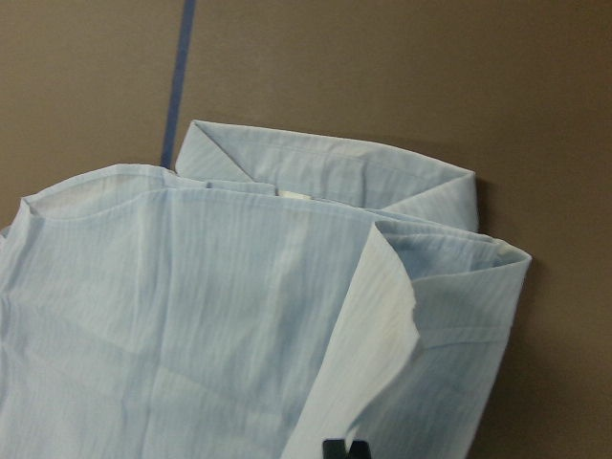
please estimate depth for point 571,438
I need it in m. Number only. 0.245
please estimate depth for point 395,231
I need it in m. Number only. 0.273
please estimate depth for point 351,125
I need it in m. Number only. 0.289
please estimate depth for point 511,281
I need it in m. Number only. 0.252
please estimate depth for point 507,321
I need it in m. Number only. 0.254
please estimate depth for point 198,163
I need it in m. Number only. 0.326
